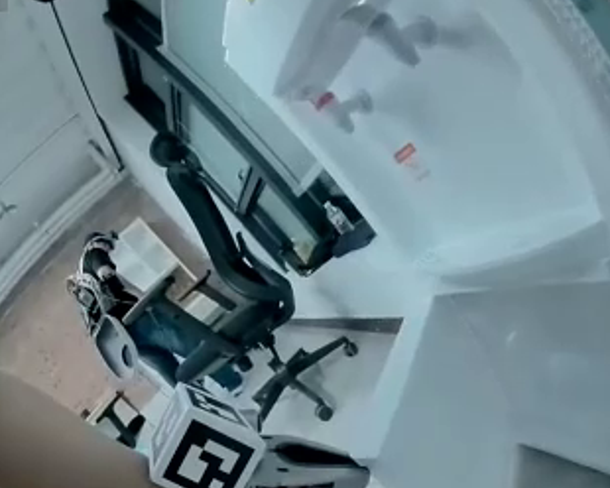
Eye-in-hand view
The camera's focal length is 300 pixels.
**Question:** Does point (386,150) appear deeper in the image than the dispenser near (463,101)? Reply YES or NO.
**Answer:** YES

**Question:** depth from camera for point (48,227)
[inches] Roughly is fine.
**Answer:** 113

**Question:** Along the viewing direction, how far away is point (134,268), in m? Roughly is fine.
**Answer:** 3.11

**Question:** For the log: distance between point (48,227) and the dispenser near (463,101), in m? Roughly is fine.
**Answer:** 4.01

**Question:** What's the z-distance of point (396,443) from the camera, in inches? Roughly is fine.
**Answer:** 10

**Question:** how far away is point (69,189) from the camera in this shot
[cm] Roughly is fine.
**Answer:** 308

